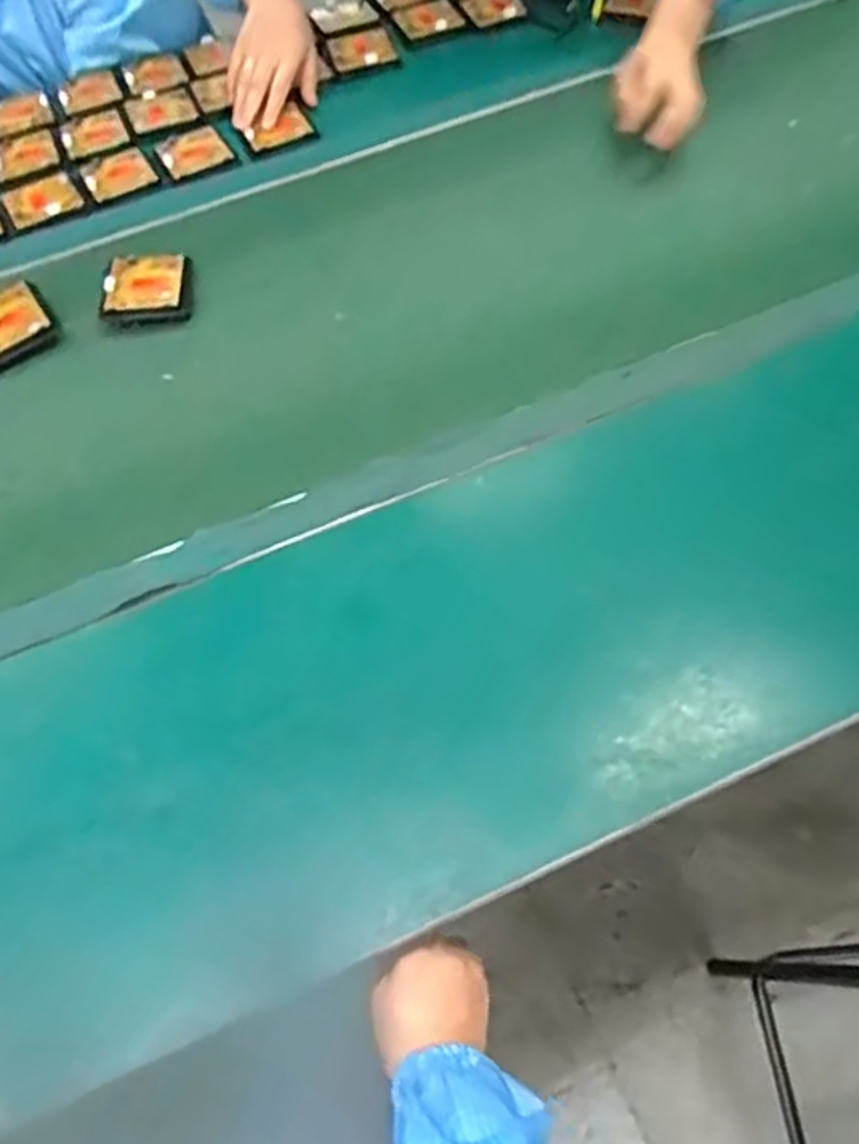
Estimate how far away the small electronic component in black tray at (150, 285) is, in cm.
84.3
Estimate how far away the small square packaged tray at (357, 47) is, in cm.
105.7
